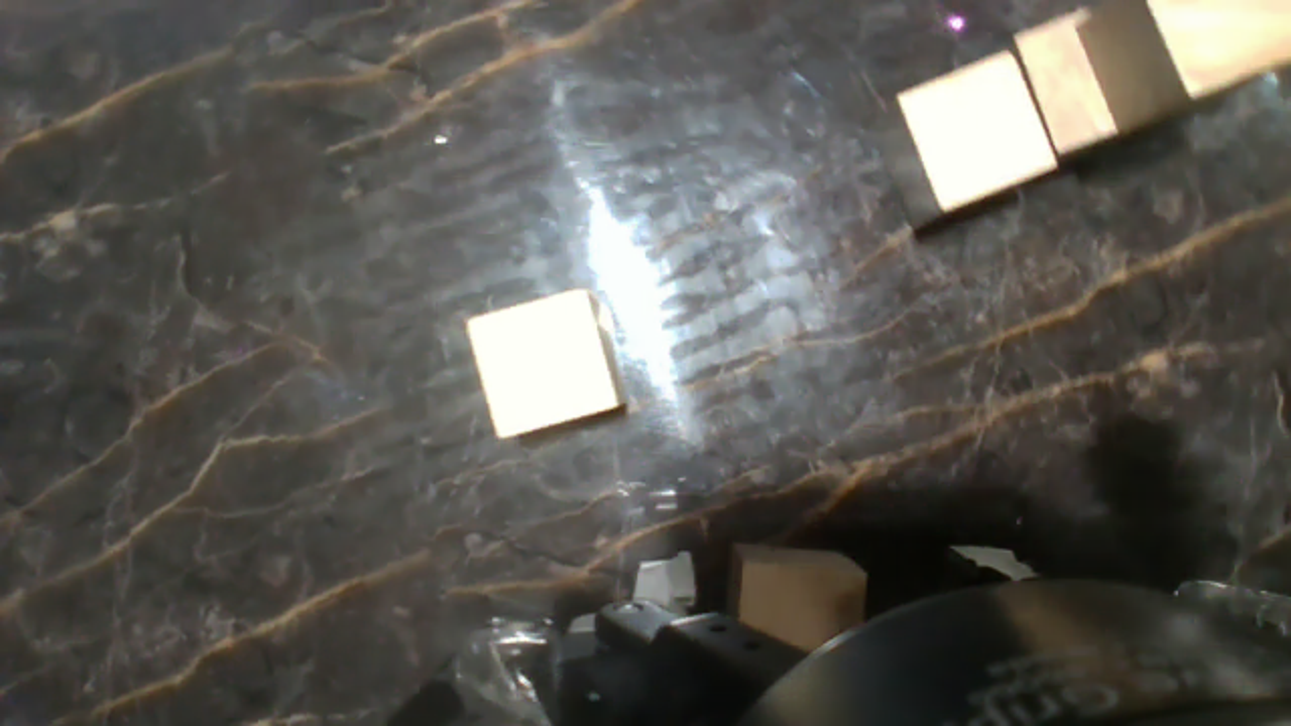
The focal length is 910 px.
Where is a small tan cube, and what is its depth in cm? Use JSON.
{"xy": [539, 341], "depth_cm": 21.7}
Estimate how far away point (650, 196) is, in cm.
24.9
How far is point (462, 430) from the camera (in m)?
0.247
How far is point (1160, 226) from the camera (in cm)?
24.7
